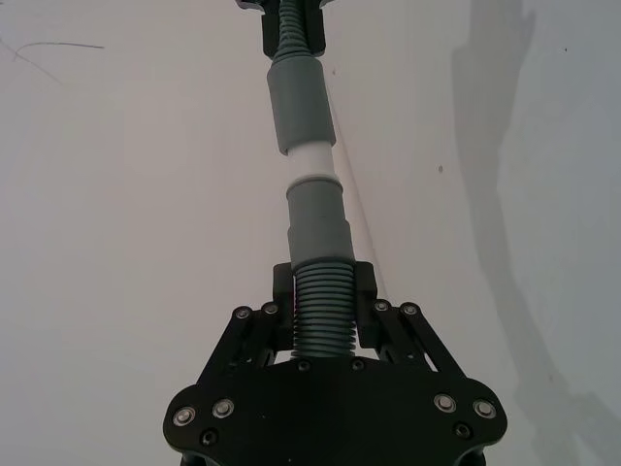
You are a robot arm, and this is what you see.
- Find a dark grey matte tube and give the pixel.
- (318,218)
